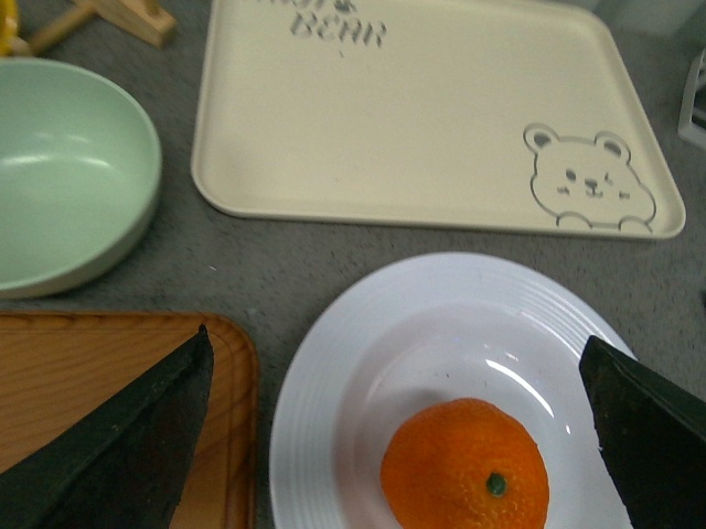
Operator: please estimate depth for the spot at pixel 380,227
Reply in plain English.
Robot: The camera is separated from the spot at pixel 380,227 by 308 mm.
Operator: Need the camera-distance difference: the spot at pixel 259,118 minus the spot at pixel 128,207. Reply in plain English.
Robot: The distance from the camera to the spot at pixel 259,118 minus the distance to the spot at pixel 128,207 comes out to 68 mm.
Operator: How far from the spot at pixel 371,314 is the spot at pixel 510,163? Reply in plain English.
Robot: Taking depth into account, the spot at pixel 510,163 and the spot at pixel 371,314 are 201 mm apart.
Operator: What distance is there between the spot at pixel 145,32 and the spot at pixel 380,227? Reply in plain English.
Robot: Between the spot at pixel 145,32 and the spot at pixel 380,227, the distance is 232 mm.
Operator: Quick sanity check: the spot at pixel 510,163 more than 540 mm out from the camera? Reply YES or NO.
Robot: NO.
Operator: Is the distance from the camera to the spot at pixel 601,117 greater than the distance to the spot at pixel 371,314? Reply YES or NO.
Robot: YES.
